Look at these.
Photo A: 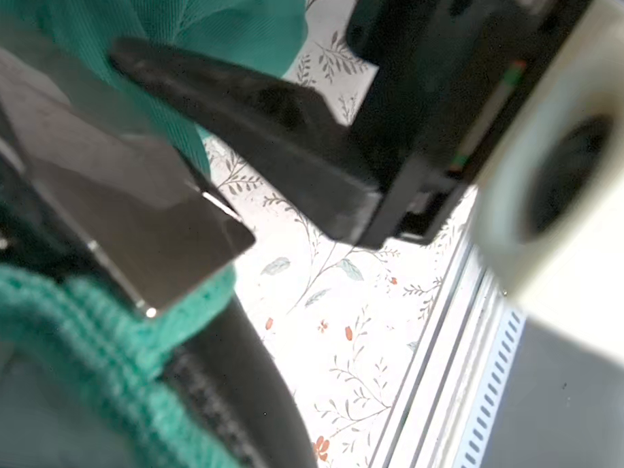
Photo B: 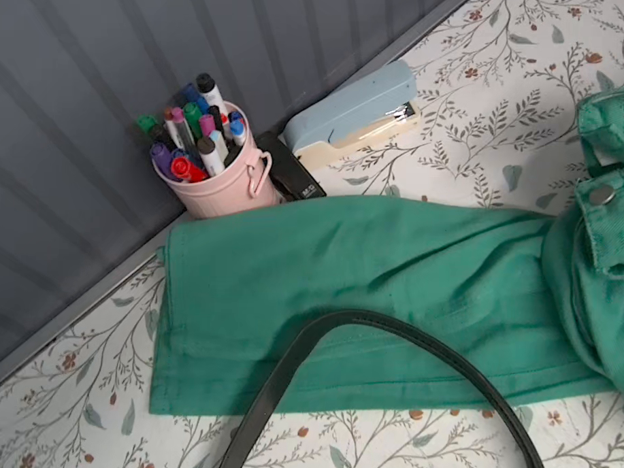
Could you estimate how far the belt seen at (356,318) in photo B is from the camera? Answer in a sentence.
The camera is 16.0 inches from the belt seen at (356,318) in photo B.
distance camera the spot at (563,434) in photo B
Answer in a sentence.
It's about 13.9 inches away.
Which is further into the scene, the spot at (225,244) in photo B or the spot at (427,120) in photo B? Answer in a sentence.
It's the spot at (427,120) in photo B.
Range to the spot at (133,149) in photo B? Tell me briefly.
Looks like 18.2 inches.
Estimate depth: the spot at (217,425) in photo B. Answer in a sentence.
The depth is 15.9 inches.
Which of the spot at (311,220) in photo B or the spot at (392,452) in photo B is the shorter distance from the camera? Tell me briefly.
The spot at (392,452) in photo B.
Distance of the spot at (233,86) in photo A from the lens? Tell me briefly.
Somewhere near 5.0 inches.
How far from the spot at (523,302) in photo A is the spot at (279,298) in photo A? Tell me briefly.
Around 9.9 inches, point to point.
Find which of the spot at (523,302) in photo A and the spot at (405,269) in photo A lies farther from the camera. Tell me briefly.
Probably the spot at (405,269) in photo A.
